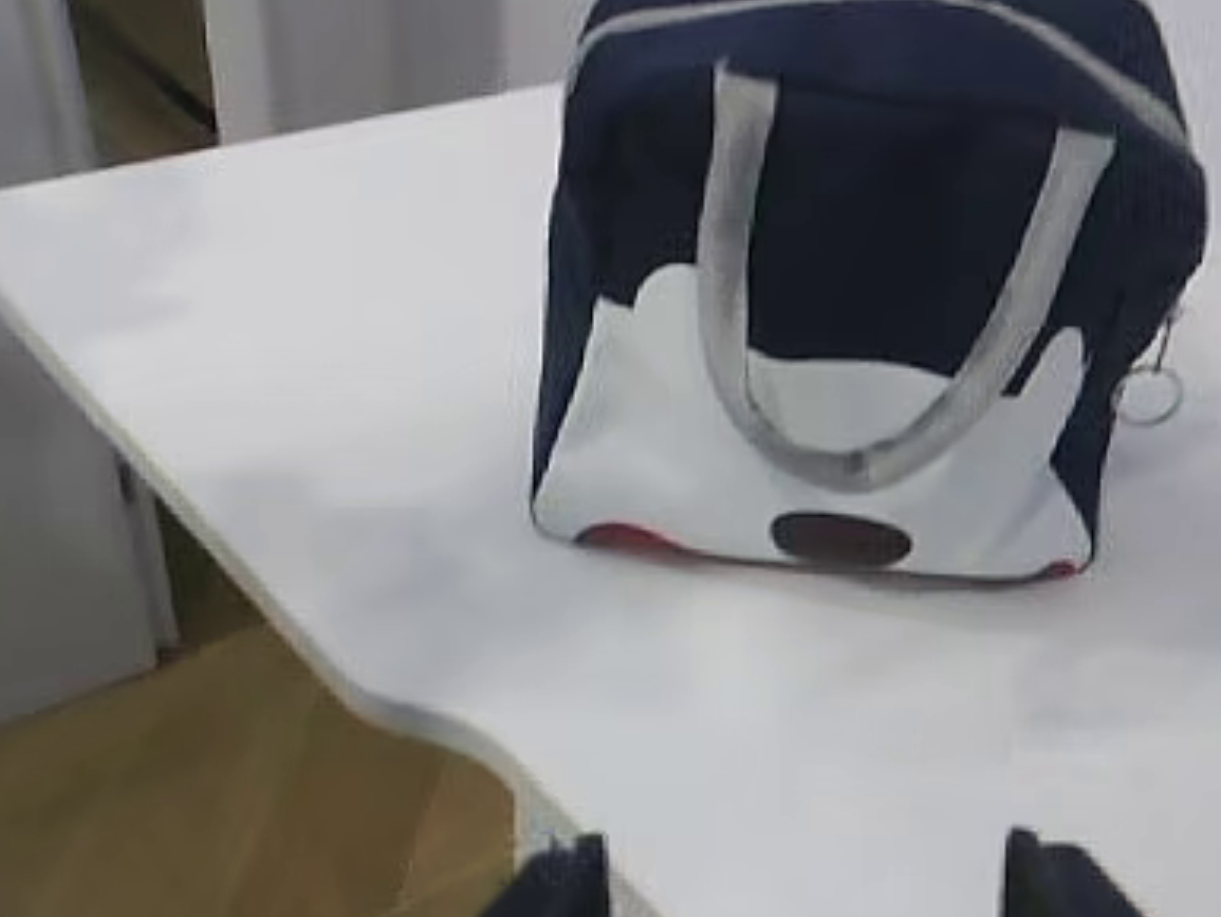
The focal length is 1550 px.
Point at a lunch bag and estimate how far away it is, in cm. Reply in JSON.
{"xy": [857, 239], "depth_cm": 51.5}
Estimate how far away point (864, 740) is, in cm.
55.5
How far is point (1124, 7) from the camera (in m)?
0.574
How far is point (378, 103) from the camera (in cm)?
175.1
